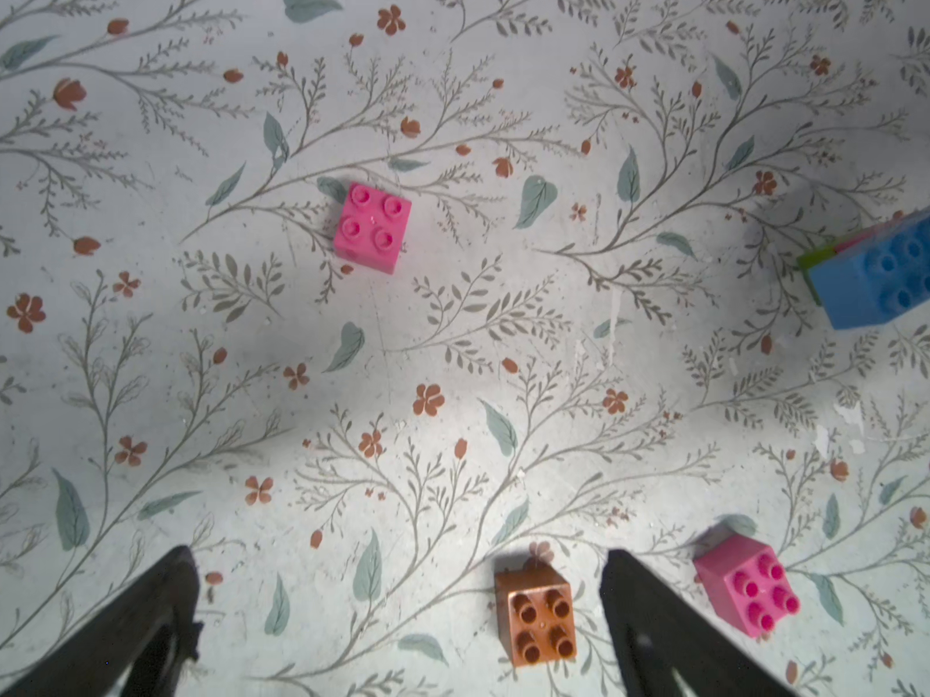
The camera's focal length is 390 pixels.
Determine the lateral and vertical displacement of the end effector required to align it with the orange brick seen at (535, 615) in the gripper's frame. Right: 5.6 centimeters, down: 9.4 centimeters.
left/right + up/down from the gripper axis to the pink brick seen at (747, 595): Right: 16.5 centimeters, down: 10.0 centimeters.
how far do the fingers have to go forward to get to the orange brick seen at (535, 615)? 4.6 centimeters.
